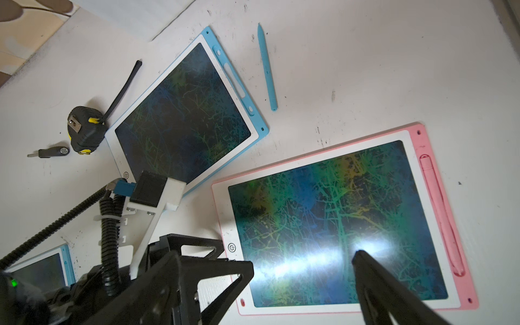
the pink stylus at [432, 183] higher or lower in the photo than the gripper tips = higher
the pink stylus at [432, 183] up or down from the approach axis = down
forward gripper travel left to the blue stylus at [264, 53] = 22.6 centimetres
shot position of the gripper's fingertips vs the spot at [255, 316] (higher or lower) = higher
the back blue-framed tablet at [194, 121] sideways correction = left: 10.9 centimetres
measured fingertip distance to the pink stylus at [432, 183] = 21.3 centimetres
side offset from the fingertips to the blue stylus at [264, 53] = right: 0.2 centimetres
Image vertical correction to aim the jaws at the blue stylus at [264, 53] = up
